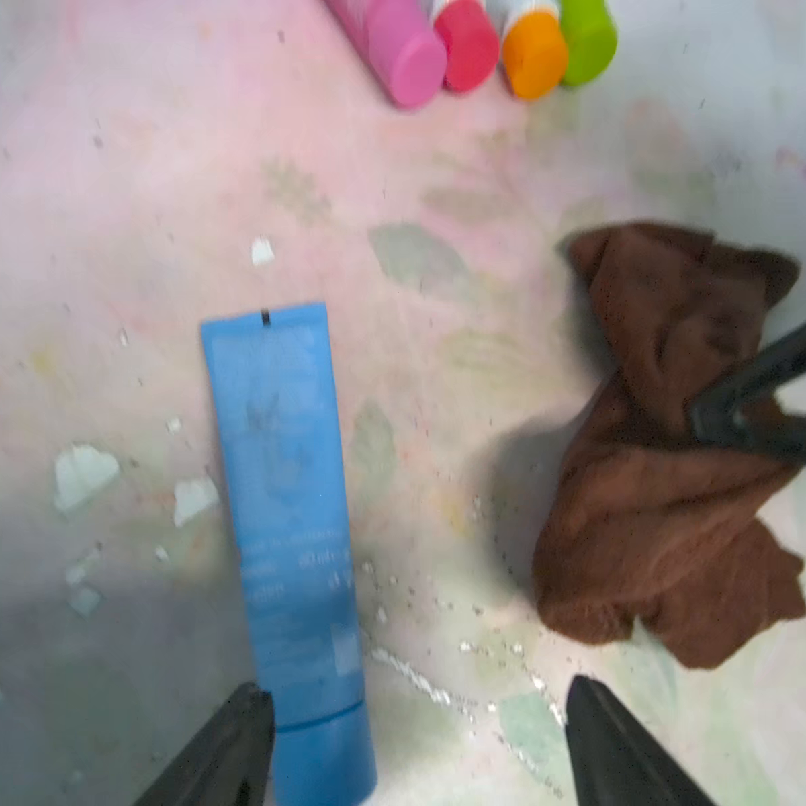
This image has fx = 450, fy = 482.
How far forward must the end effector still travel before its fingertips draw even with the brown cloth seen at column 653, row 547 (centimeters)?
About 3.9 cm.
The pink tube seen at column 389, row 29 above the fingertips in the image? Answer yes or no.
Yes.
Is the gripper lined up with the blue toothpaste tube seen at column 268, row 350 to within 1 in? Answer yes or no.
No.
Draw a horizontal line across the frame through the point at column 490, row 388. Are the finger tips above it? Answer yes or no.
No.
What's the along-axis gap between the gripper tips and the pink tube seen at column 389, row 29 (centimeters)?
About 16.8 cm.
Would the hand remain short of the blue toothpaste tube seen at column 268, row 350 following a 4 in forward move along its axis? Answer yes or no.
No.
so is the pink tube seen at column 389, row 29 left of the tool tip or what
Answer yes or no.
Yes.
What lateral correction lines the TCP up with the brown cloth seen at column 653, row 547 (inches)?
Right 2.7 in.
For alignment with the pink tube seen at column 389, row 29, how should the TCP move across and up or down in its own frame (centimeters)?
Left 1.2 cm, up 14.0 cm.
